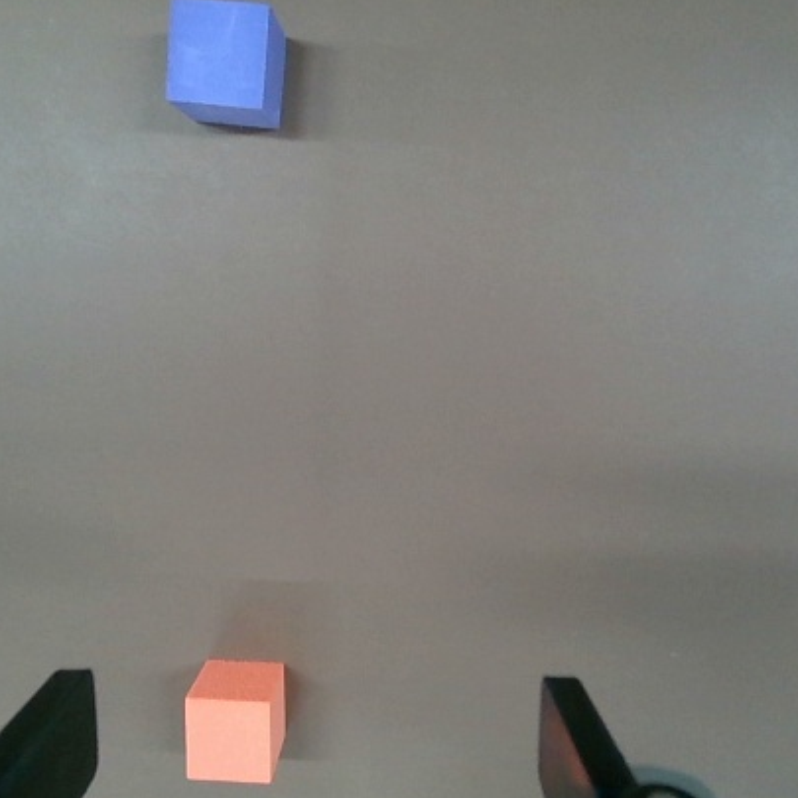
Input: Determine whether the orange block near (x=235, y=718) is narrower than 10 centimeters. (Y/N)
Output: Y
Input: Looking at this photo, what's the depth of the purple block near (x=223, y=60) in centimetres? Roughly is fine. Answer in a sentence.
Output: From the viewpoint of this photo, the purple block near (x=223, y=60) is 45 centimeters away.
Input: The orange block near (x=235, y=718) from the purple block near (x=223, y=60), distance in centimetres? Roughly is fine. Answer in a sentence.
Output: The real-world distance between the orange block near (x=235, y=718) and the purple block near (x=223, y=60) is approximately 43 centimeters.
